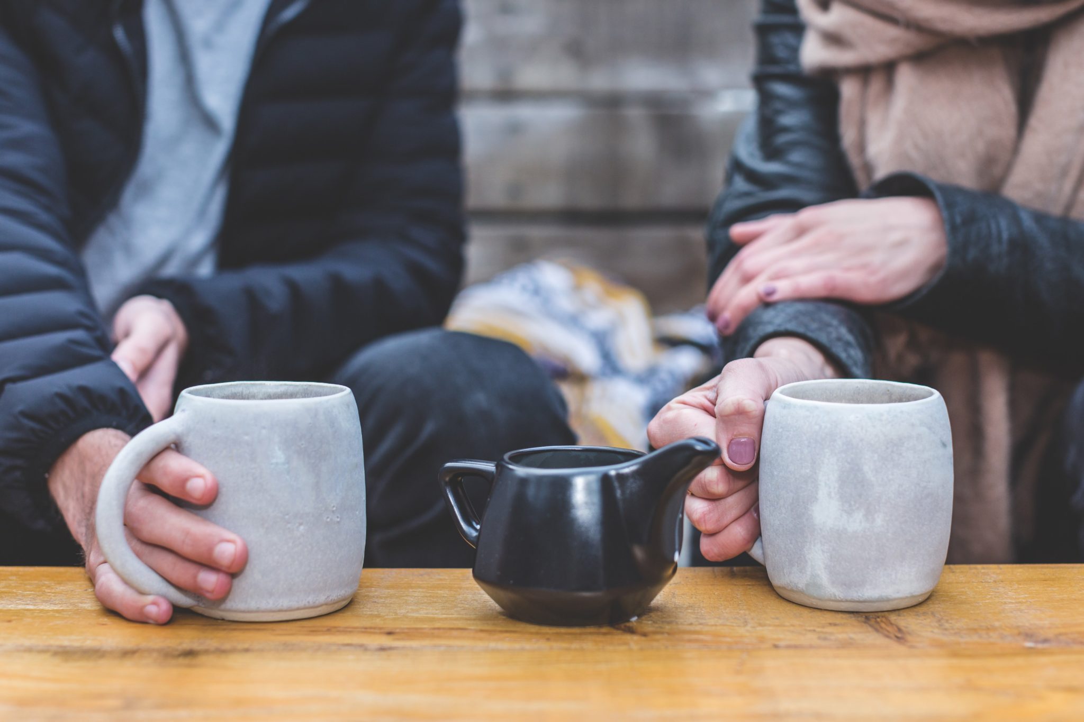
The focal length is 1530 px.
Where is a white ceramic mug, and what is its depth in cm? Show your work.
Location: (260, 496)
Endpoints: (113, 461), (364, 520)
Apparent span = sqrt((364 - 113)^2 + (520 - 461)^2) = 258 px
Actual span ≈ 12.1 cm
Distance = focal length * actual span / apparent span = 1530 * 12.1 / 258 = 71.8 cm
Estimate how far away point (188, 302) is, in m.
1.020
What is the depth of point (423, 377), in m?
1.017
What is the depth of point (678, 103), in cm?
190.3
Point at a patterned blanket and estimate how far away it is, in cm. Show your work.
Location: (593, 343)
Endpoints: (469, 287), (688, 386)
Apparent span = sqrt((688 - 469)^2 + (386 - 287)^2) = 240 px
Actual span ≈ 26.2 cm
Distance = focal length * actual span / apparent span = 1530 * 26.2 / 240 = 167.0 cm
